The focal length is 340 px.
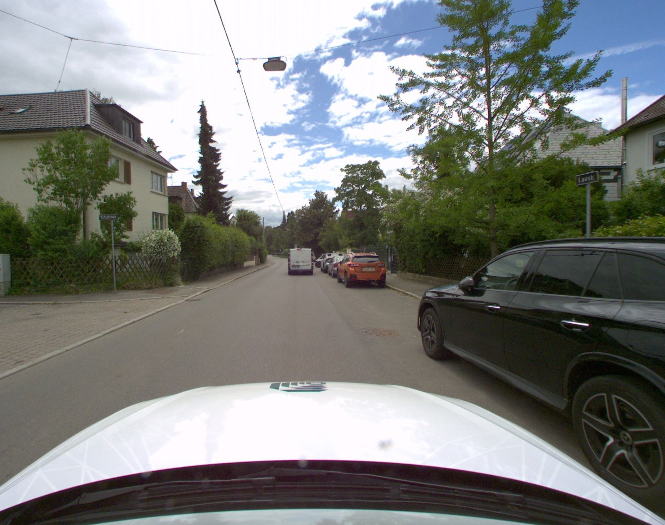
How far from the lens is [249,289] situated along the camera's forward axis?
49.7 ft

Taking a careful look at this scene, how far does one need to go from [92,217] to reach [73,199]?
2.41 metres

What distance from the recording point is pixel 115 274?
12504 millimetres

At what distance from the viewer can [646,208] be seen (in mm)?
8053

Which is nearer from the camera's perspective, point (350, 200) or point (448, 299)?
point (448, 299)

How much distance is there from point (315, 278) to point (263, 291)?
23.1ft

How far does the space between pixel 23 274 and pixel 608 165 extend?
3240 cm

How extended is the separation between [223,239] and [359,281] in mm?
11647

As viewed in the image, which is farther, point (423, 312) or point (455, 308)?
point (423, 312)

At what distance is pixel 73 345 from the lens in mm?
5815

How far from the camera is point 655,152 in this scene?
17339mm

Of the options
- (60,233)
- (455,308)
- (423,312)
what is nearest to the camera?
(455,308)

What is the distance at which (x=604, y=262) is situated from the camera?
2.78 meters

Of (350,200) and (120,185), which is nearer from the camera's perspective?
(120,185)

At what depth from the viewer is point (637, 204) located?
8163 mm

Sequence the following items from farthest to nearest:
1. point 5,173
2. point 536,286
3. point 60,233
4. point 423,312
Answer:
point 5,173, point 60,233, point 423,312, point 536,286

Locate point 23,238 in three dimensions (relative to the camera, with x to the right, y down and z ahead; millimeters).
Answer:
(-11610, -873, 11649)

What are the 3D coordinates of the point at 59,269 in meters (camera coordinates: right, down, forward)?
(-10.32, 0.26, 11.91)

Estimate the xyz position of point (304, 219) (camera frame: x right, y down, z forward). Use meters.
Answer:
(-6.74, -9.66, 77.19)

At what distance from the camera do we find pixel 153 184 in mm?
22025

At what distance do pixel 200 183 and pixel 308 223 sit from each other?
41202mm

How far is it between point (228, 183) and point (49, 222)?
78.2ft

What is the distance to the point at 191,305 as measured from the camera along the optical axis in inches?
420
